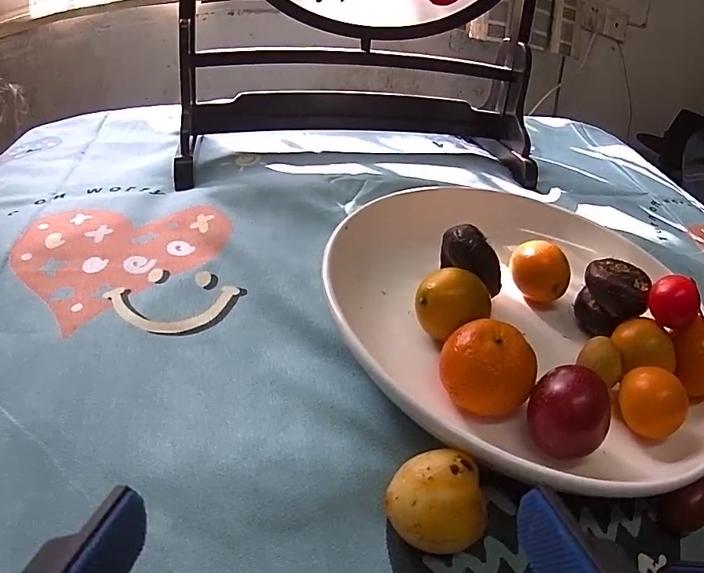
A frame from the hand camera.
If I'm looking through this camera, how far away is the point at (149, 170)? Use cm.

The point at (149, 170) sits about 41.7 cm away.

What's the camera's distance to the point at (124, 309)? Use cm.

Somewhere near 24.7 cm.

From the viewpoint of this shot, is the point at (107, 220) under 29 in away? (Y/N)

Y

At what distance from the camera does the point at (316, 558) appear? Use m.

0.154 m from the camera.

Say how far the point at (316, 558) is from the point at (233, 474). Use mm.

Roughly 48 mm in a straight line.

